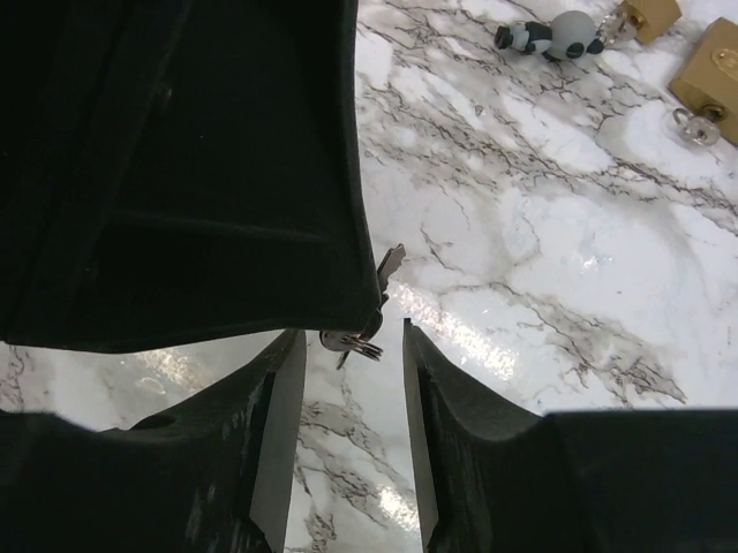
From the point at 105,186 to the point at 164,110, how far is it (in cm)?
1.8

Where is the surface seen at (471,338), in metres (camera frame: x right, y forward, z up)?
(0.054, 0.249, -0.033)

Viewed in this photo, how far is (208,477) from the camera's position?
0.199ft

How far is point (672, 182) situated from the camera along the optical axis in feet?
0.890

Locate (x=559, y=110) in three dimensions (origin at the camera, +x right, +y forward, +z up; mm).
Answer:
(111, 266, 100)

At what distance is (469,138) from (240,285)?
7.91 inches

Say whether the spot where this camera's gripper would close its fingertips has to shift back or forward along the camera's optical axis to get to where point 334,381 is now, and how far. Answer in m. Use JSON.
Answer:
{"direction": "forward", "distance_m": 0.090}

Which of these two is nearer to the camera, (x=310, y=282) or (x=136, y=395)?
(x=310, y=282)

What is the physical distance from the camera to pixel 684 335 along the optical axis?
26.5 centimetres

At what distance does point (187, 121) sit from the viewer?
0.225 feet

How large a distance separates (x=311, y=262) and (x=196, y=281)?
0.025 meters

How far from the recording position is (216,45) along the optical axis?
6.4cm

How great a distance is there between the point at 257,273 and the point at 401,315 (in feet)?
0.519

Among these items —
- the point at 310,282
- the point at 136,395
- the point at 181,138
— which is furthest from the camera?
the point at 136,395

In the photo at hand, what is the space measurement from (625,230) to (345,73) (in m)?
0.248

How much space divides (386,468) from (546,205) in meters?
0.171

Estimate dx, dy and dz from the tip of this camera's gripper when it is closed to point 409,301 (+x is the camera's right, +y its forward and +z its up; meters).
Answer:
(0.027, 0.098, 0.008)

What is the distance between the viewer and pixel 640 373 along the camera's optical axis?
26.0 cm

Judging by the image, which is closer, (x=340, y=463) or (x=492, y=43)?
(x=340, y=463)

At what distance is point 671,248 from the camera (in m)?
0.268

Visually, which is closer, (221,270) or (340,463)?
(221,270)

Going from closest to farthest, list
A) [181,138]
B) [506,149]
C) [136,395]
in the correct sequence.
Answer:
1. [181,138]
2. [136,395]
3. [506,149]

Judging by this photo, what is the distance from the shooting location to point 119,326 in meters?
0.075

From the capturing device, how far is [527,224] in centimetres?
25.8

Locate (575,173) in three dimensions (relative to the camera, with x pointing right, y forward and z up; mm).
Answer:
(120, 264, 62)

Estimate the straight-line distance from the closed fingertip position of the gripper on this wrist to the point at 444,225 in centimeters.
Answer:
12.3

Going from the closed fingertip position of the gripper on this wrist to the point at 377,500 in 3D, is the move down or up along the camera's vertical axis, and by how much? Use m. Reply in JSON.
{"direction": "down", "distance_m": 0.097}
